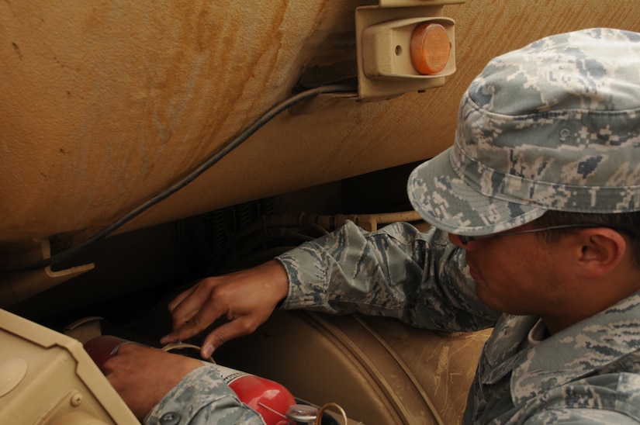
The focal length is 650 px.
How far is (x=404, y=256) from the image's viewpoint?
140cm

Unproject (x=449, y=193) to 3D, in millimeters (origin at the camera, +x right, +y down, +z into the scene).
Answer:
(187, -27, 937)

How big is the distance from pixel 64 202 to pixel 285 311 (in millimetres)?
718

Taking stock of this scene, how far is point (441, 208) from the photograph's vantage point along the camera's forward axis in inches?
36.9

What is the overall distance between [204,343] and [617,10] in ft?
4.05

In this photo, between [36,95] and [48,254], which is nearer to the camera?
[36,95]

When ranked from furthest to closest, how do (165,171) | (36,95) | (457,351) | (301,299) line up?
(457,351) > (301,299) > (165,171) > (36,95)

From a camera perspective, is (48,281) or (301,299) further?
(301,299)

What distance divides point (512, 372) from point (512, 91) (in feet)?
1.49

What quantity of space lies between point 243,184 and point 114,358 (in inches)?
15.4

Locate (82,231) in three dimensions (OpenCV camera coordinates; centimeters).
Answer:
(-38, 3, 103)

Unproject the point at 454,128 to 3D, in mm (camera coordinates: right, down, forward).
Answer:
(336, -211, 1629)

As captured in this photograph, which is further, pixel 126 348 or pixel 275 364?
pixel 275 364

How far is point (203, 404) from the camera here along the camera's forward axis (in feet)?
3.13

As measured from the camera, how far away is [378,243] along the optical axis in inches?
55.7

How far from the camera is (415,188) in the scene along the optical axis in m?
1.00

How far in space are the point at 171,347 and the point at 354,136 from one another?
0.54 meters

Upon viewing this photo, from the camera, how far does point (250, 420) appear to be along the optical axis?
950mm

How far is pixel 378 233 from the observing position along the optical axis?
1433 millimetres

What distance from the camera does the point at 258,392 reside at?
3.51ft

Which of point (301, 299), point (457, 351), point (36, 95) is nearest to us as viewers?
point (36, 95)

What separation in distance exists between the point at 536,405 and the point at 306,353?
61 cm

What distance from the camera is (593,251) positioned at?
0.85 m
